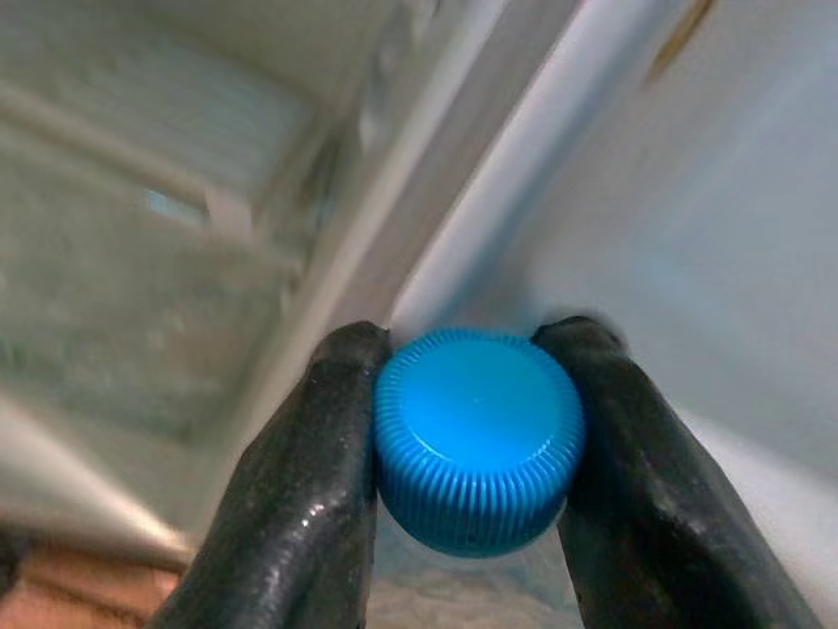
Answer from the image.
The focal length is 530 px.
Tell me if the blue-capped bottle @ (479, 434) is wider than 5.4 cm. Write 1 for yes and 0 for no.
0

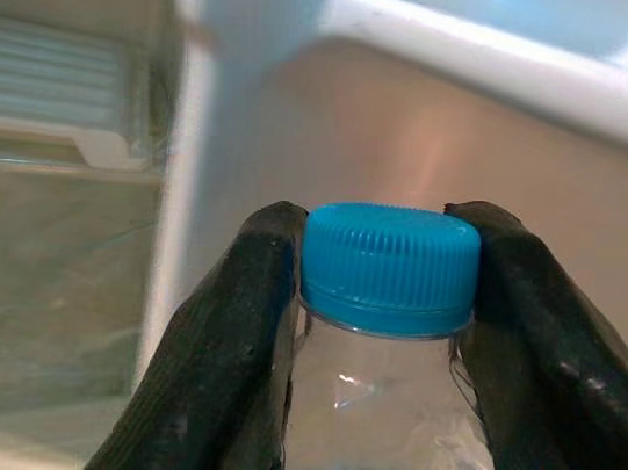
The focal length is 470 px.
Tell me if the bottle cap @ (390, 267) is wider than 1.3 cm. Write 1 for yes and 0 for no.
1

